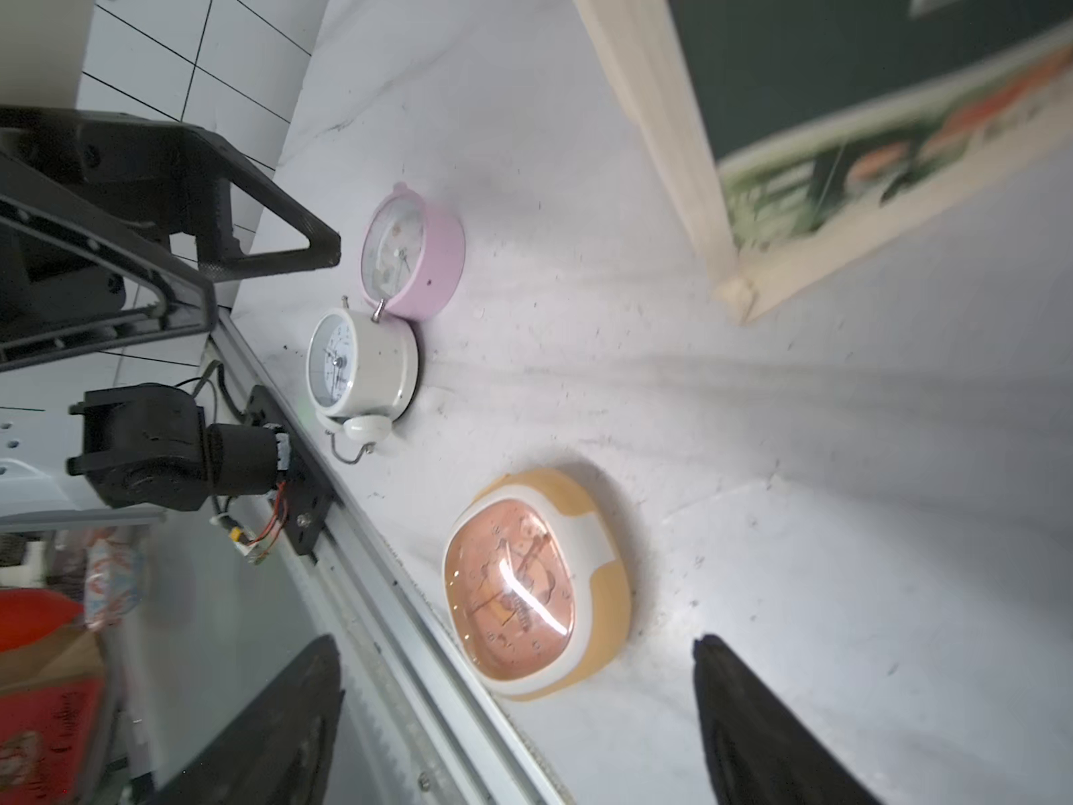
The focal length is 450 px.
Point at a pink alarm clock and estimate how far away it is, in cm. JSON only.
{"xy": [415, 244], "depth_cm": 32.7}
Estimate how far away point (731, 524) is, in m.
0.201
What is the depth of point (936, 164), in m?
0.151
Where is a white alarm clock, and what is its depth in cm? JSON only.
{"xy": [361, 359], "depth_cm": 30.5}
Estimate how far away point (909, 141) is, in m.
0.135
